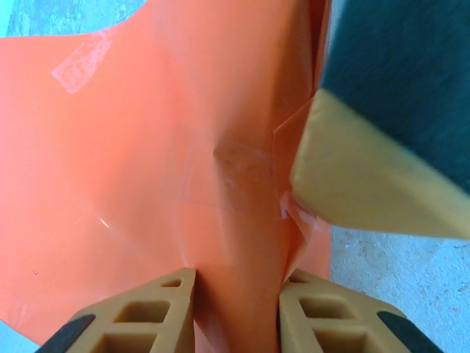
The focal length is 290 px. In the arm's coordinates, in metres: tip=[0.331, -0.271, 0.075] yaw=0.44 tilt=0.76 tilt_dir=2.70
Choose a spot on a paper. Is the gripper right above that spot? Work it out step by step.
Paper: pixel (132, 169)
Going straight down, the gripper lands at: (234, 279)
Gap right in the picture ~ -0.049 m
Gap up in the picture ~ 0.039 m
Picture right, in the arm's axes = (cos(yaw), sin(yaw)) = (cos(0.44), sin(0.44)) = (0.905, 0.426)
Picture up, in the arm's axes = (-sin(yaw), cos(yaw)) = (-0.426, 0.905)
Move = gap right * picture right + gap up * picture up = -0.049 * (0.905, 0.426) + 0.039 * (-0.426, 0.905) = (-0.061, 0.014) m
Target = tip + move = (0.331, -0.271) + (-0.061, 0.014) = (0.270, -0.257) m
Length of the move = sqrt((-0.061)**2 + 0.014**2) = 0.063 m
Lined up (within 0.02 m)? 0.063 >= 0.02, so no
